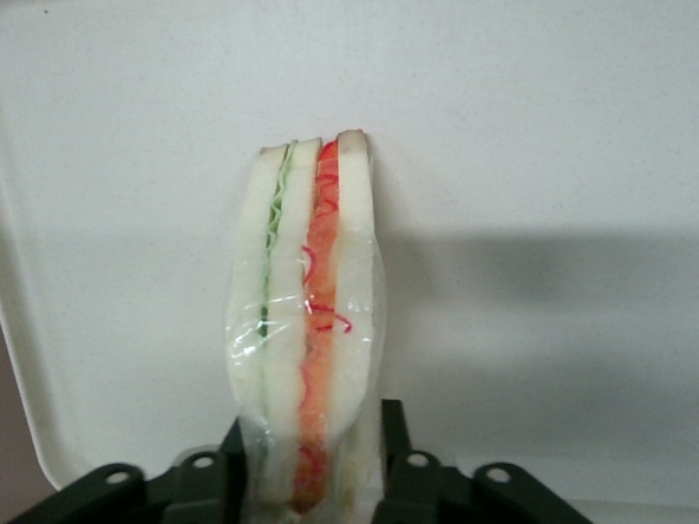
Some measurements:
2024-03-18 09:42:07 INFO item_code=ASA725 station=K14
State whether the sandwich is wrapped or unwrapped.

Wrapped

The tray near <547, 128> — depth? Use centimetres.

18.1cm

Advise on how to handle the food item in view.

Grip it gently so the soft bread and filling don't get squashed.

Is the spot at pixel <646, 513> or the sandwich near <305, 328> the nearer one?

the sandwich near <305, 328>

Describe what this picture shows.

A sandwich in clear wrapping is between the black fingers of a gripper, above a white tray-like surface.

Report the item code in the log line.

ASA725

